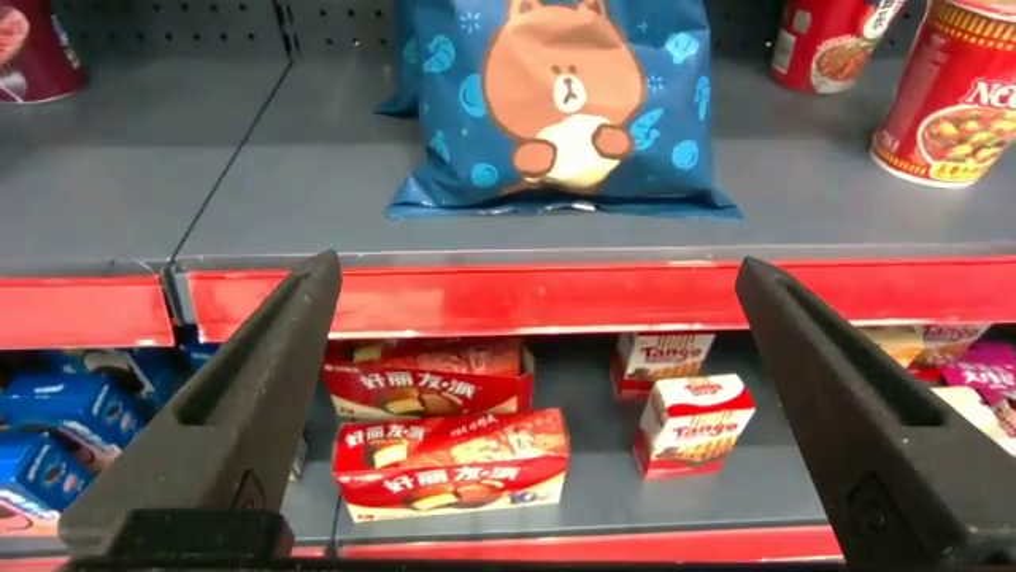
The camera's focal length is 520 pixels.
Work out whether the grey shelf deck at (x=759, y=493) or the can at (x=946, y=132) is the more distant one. As for the grey shelf deck at (x=759, y=493) and the can at (x=946, y=132), the farther away is the grey shelf deck.
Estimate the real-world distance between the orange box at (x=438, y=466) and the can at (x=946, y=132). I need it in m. The orange box at (x=438, y=466) and the can at (x=946, y=132) are 0.503 m apart.
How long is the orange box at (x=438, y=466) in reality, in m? Measured along its longest side, the orange box at (x=438, y=466) is about 0.244 m.
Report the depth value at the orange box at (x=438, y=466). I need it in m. The orange box at (x=438, y=466) appears at a camera distance of 0.544 m.
